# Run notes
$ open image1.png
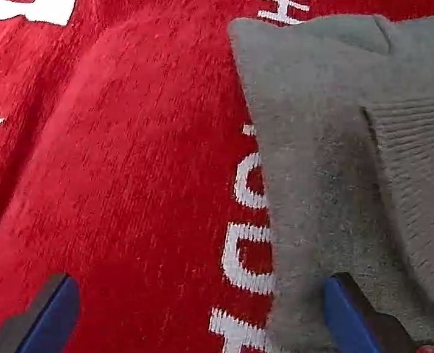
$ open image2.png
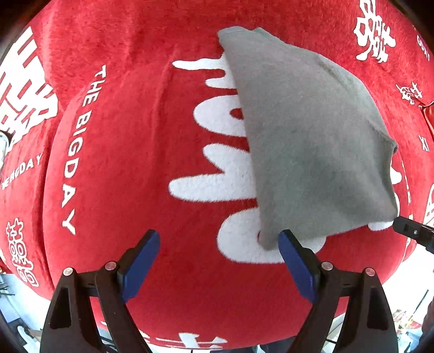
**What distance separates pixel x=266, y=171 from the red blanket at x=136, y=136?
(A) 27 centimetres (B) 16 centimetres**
B

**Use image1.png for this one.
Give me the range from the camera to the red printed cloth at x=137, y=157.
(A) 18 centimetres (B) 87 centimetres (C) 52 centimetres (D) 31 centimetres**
A

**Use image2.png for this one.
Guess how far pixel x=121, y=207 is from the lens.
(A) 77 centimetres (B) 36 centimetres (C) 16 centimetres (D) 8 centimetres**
C

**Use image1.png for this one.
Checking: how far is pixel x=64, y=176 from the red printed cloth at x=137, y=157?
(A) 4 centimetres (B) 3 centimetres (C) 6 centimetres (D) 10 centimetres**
A

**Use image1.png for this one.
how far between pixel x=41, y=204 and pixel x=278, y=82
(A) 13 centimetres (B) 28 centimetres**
A

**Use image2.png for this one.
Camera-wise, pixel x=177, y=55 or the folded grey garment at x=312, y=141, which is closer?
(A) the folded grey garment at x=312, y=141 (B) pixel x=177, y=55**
A

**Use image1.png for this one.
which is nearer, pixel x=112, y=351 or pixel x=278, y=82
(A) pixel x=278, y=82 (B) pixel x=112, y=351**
B

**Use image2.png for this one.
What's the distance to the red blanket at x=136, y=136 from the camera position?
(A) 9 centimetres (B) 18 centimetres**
B

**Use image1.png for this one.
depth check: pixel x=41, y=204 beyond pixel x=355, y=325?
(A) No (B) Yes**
B

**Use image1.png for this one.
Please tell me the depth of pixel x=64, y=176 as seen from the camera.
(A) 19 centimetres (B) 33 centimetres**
A

